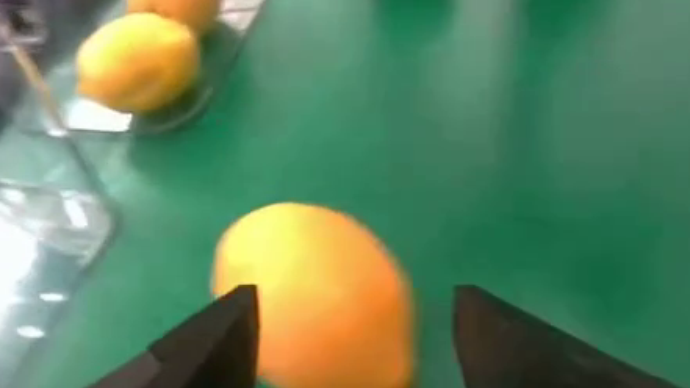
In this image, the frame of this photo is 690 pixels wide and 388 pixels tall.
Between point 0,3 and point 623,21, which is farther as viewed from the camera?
point 623,21

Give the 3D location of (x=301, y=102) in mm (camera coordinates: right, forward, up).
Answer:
(-25, 288, 51)

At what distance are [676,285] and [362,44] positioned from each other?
8.22 inches

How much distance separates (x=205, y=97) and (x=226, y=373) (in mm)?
254

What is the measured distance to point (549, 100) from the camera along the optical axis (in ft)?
0.833

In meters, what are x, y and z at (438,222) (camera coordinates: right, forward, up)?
(0.040, 0.218, -0.013)

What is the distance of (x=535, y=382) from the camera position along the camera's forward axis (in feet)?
0.244

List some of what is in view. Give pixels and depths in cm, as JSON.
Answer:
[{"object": "lemon", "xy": [316, 305], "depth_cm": 14.3}]

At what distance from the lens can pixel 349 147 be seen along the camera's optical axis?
25.8 cm

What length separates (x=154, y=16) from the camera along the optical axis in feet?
0.934

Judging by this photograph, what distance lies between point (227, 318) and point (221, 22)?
31.6 centimetres

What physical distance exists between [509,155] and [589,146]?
0.112 ft

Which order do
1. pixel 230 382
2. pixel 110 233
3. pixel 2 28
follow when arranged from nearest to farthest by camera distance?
pixel 230 382 → pixel 2 28 → pixel 110 233

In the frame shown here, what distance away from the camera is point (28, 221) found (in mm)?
262

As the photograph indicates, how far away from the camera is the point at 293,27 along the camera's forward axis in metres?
0.342

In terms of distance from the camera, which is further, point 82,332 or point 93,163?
point 93,163

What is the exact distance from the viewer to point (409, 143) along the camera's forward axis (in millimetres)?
253

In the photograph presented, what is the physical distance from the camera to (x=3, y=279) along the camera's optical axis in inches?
9.37
